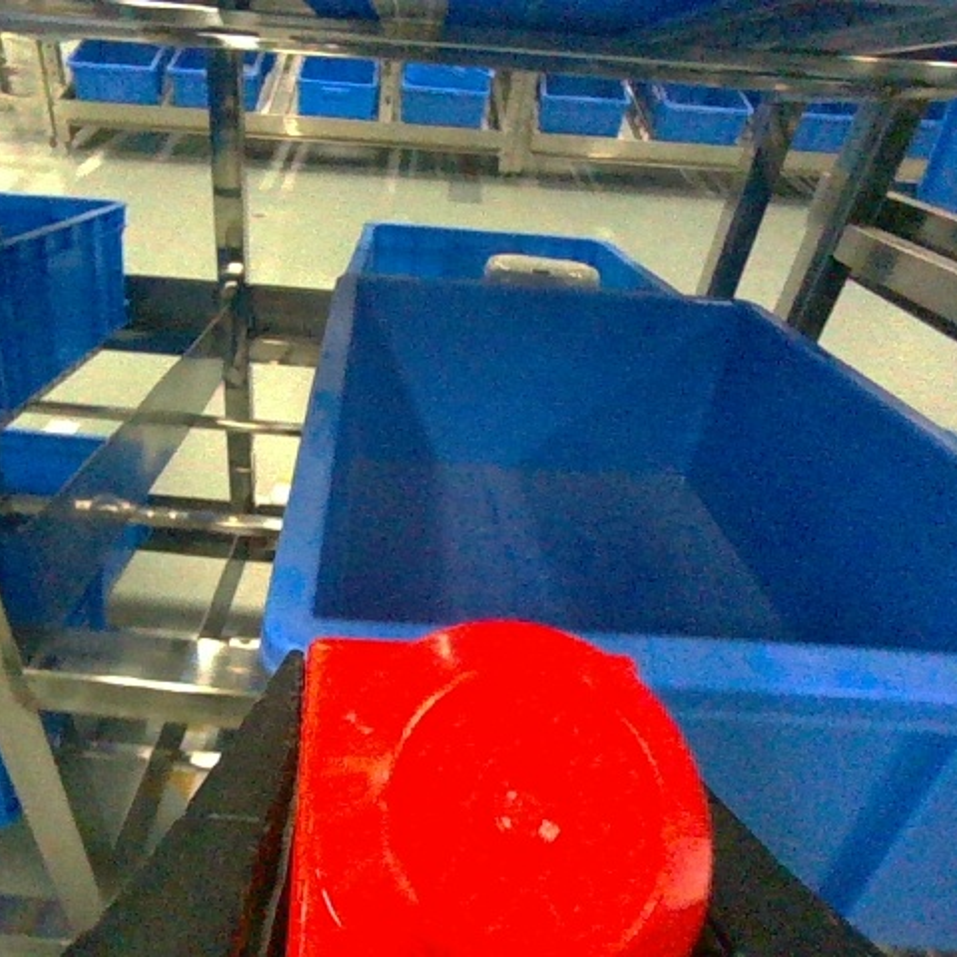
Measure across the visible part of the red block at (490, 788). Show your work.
Actual size ≈ 3.3 cm
Edge pixels: (296, 788), (702, 788)
Apparent size = 702 - 296 = 406 px
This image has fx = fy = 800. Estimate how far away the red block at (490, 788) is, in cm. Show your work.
Distance = focal length × actual size / apparent size = 800 × 3.3 / 406 = 6.5 cm
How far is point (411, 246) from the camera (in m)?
1.07
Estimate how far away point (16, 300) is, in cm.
78.1
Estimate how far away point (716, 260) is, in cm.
103.5
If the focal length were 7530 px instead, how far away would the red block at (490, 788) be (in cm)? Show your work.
Distance = focal length × actual size / apparent size = 7530 × 3.3 / 406 = 61.2 cm
